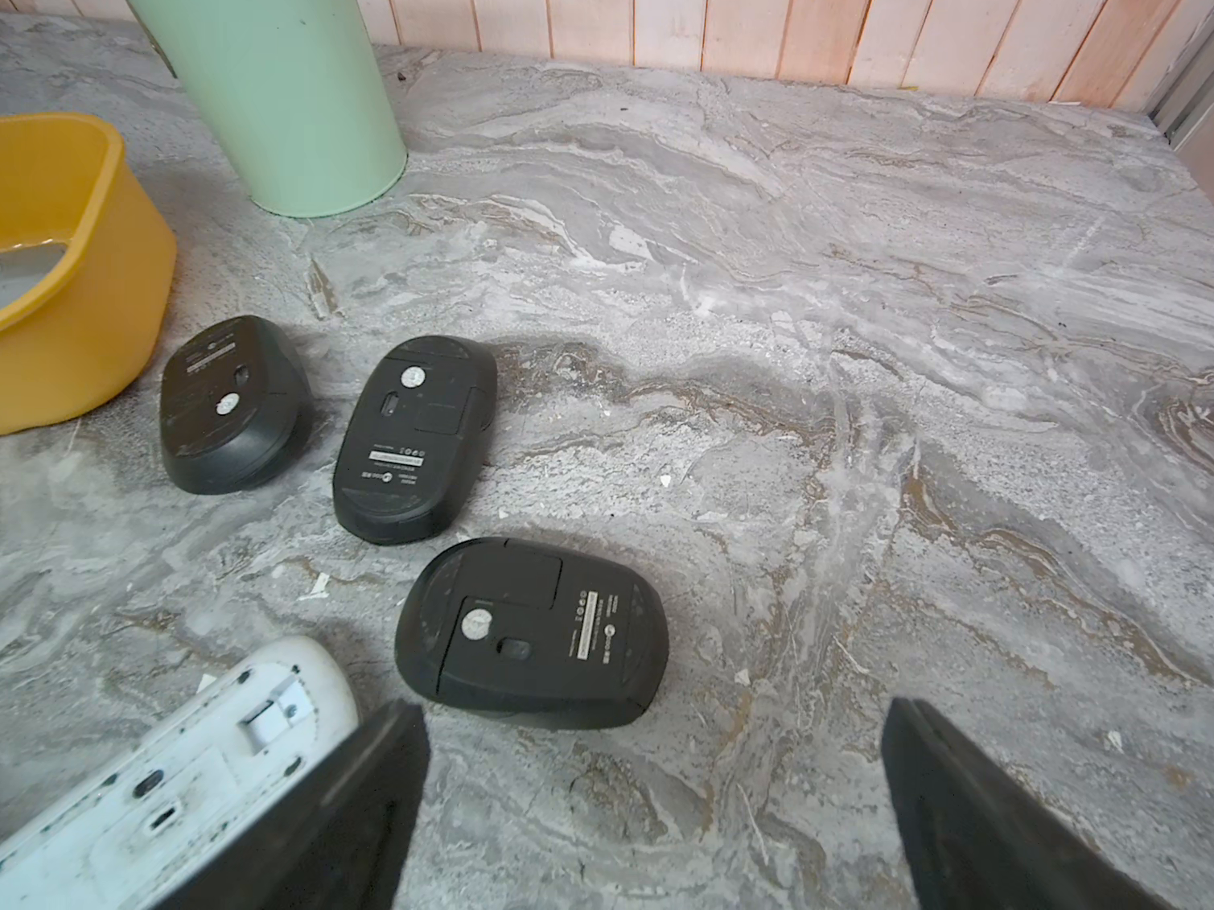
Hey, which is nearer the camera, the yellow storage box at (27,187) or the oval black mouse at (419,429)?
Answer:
It's the oval black mouse.
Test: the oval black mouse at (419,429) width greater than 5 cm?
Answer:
Yes
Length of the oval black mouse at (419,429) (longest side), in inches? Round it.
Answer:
It's about 4 in long.
